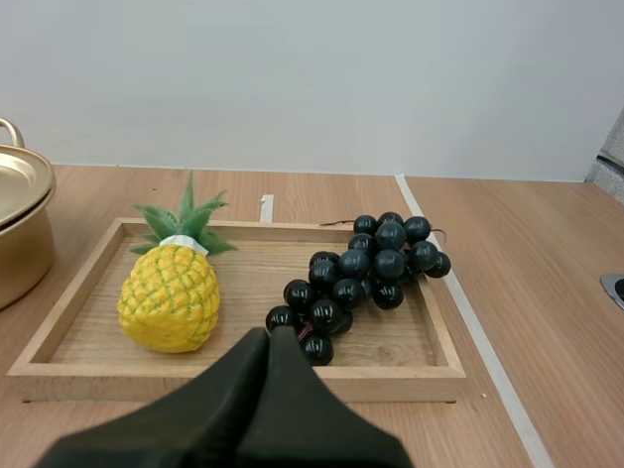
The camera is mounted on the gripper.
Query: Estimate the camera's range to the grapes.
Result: 9.9 inches.
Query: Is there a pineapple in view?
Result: Yes.
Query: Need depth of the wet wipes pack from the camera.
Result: I'd need a view that shows the wet wipes pack, and this one doesn't.
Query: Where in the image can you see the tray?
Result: (185, 372)
